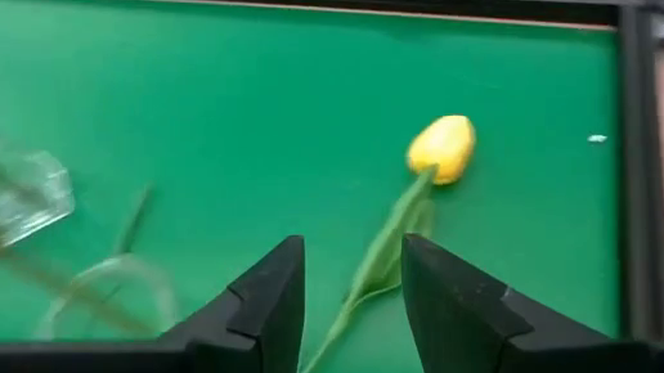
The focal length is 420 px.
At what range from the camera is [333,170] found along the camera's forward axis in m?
0.301

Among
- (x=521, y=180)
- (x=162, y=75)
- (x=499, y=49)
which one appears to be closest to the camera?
(x=521, y=180)

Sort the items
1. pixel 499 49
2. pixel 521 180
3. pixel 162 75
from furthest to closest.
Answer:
pixel 162 75 → pixel 499 49 → pixel 521 180

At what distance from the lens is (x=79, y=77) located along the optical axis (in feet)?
1.304

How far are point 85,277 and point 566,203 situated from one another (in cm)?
33.0

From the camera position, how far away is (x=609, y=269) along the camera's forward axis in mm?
241

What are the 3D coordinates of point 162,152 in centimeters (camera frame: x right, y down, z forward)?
(-14.0, -2.8, 33.8)

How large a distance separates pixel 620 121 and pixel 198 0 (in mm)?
383

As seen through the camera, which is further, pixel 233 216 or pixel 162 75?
pixel 162 75

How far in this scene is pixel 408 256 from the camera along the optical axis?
0.099 m

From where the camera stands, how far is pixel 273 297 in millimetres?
68

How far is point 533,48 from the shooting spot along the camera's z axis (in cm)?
31.7

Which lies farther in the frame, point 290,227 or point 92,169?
point 92,169

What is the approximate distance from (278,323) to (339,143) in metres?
0.249

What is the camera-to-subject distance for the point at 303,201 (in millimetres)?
295

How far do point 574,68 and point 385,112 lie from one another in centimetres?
13.8

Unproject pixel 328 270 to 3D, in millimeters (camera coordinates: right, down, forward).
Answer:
(-3, 54, 270)

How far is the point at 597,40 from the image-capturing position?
30.9 centimetres

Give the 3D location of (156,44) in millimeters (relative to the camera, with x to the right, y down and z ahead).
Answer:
(-171, -138, 396)

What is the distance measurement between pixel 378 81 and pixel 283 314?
0.921ft

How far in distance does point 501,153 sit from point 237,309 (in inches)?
10.16

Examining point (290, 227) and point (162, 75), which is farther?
point (162, 75)

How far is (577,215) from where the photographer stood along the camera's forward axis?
25.8cm
